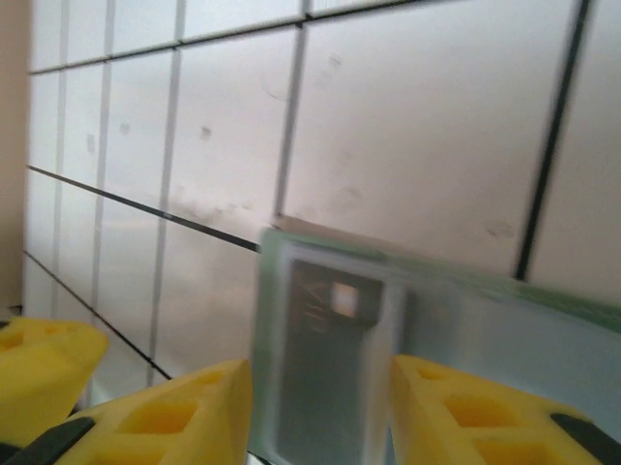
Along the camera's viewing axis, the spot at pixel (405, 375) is 7.7 centimetres out.
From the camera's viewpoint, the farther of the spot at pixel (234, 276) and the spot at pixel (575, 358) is the spot at pixel (234, 276).
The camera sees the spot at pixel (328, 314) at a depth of 14.9 centimetres.
